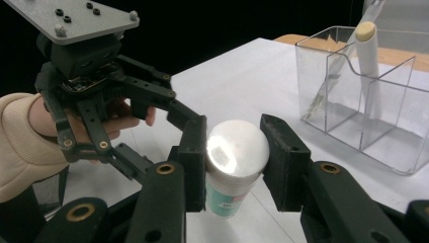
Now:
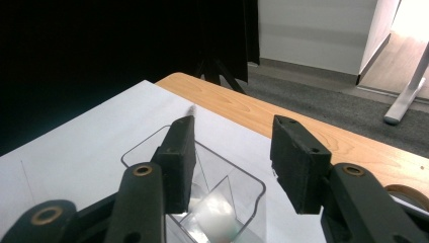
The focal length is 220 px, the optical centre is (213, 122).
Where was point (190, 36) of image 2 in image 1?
[286, 19]
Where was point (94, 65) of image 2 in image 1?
[197, 40]
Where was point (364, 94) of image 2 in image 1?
out of view
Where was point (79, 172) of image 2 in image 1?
[216, 94]
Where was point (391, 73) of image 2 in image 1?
out of view
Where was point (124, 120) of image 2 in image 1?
[248, 63]
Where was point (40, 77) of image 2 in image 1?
[157, 47]
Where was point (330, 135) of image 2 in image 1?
out of view
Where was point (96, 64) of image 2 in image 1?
[199, 40]
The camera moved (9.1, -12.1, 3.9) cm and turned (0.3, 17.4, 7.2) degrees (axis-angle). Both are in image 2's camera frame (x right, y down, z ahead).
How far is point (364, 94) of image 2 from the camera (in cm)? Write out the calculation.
Same point in image 1: out of view, so can't triangulate
Depth ≈ 129.0 cm
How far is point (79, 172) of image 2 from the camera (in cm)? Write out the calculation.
Same point in image 1: (216, 94)
Lens distortion: small
With the camera's turn undone = (216, 94) rotated by (-0.3, -17.4, -7.2) degrees = (144, 98)
Shift in y = 98 - 172 = -74 px
Pixels from centre = 98 - 122 = -24 px
Depth = (focal length · move down - pixels from centre · move ahead) / shift = (220 · (-12.1) - (-24) · 3.9) / (-74) = (-2662 - (-93.6)) / (-74) = -2568.4 / (-74) = 34.7 cm
